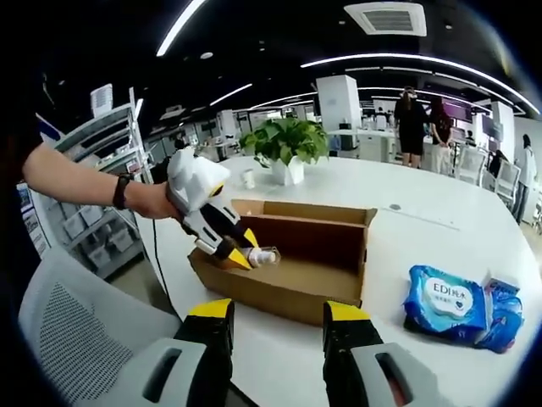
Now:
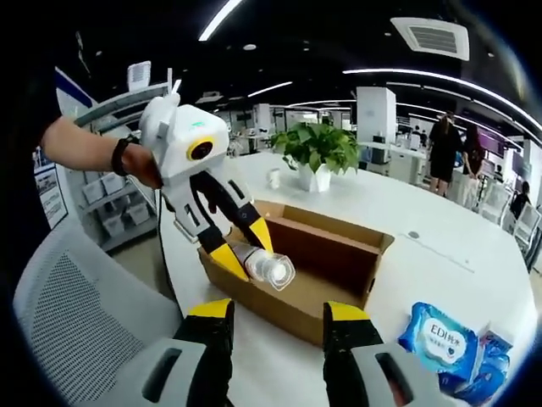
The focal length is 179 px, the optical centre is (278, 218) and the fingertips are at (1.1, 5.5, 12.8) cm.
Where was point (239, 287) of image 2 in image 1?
[235, 285]
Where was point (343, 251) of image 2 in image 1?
[328, 231]
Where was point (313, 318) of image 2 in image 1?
[312, 296]
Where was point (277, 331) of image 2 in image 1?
[275, 319]
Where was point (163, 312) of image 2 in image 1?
[163, 327]
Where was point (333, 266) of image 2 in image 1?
[322, 248]
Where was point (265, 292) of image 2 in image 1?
[262, 282]
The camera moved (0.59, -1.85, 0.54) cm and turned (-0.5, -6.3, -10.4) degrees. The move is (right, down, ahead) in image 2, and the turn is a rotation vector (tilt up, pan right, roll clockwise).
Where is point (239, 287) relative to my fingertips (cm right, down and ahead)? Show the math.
Same point in image 1: (235, 285)
Lens distortion: too large to triangulate
Estimated depth ≈ 26.4 cm
Right of the camera ≈ -6.1 cm
Down from the camera ≈ 11.0 cm
Offset = (right, down, depth) - fingertips = (-6.1, 11.0, 26.4) - (1.1, 5.5, 12.8) = (-7.2, 5.5, 13.6) cm
Between the fingers? no
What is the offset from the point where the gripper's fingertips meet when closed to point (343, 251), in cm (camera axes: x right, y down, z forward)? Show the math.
Same point in image 1: (328, 231)
Lens distortion: too large to triangulate
Estimated depth ≈ 30.4 cm
Right of the camera ≈ 11.7 cm
Down from the camera ≈ 5.9 cm
Offset = (right, down, depth) - fingertips = (11.7, 5.9, 30.4) - (1.1, 5.5, 12.8) = (10.6, 0.4, 17.6) cm
Between the fingers? no
